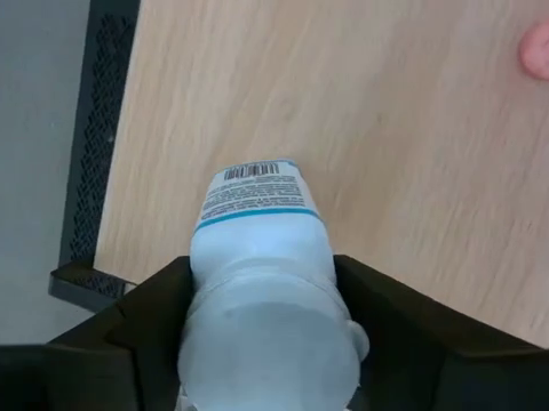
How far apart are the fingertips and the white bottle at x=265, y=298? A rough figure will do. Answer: About 4 cm
